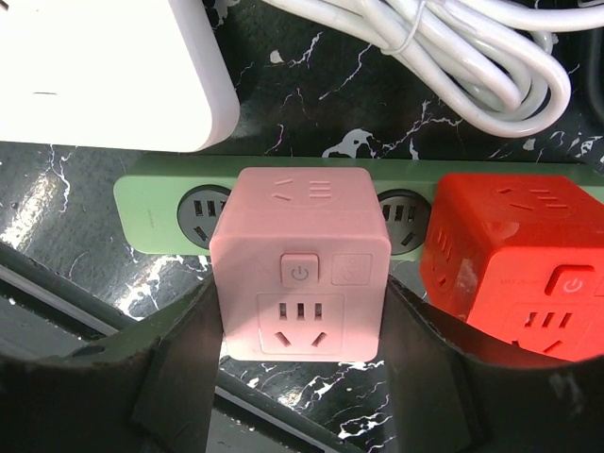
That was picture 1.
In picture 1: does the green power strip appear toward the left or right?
Left
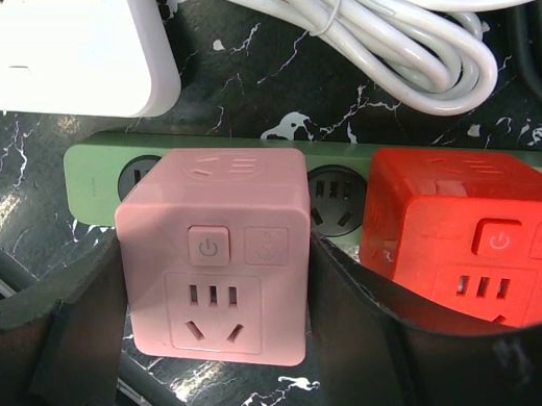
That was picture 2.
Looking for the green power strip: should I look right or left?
Left
